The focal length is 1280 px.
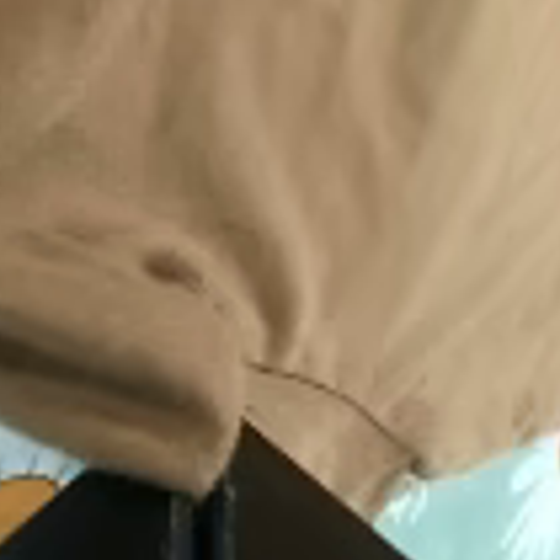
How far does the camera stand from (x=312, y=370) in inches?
11.54

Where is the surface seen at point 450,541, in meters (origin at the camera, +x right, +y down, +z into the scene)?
(0.054, 0.082, 0.409)

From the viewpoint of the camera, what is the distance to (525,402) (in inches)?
16.20

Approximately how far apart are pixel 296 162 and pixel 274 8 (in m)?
0.036

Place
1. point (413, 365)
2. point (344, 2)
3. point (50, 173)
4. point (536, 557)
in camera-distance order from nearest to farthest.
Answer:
point (50, 173)
point (344, 2)
point (413, 365)
point (536, 557)

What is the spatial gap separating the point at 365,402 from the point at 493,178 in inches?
2.63

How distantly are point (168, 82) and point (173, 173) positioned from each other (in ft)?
0.056

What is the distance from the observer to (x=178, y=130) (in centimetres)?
22.1

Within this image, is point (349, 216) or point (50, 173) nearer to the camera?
point (50, 173)

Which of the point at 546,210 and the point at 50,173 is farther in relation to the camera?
the point at 546,210

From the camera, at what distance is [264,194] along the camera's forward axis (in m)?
0.247

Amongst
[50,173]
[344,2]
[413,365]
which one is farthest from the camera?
[413,365]

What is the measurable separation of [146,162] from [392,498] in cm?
17.0

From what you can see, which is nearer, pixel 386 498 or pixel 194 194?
pixel 194 194

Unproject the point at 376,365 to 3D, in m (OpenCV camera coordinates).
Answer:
(0.024, 0.021, 0.318)

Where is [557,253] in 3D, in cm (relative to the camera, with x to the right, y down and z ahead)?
(8.3, -0.8, 39.0)

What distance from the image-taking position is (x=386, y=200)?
11.44 inches

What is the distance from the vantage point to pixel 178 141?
0.222 metres

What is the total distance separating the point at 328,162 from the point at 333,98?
0.048 ft

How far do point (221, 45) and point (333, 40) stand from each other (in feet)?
0.112

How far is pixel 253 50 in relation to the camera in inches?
9.11

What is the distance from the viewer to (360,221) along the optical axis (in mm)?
285

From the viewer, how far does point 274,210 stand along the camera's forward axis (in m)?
0.252
